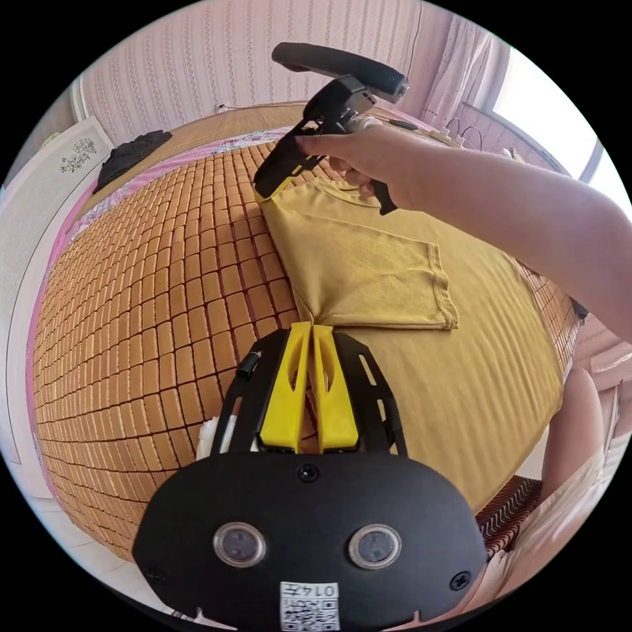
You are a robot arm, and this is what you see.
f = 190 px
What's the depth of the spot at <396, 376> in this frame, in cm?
18.7 cm
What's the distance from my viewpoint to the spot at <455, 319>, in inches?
8.5 in
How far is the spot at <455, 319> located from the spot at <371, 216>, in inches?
8.1 in
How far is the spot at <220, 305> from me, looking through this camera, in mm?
205 mm
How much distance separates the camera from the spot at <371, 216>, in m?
0.286 m
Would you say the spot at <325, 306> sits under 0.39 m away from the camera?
yes
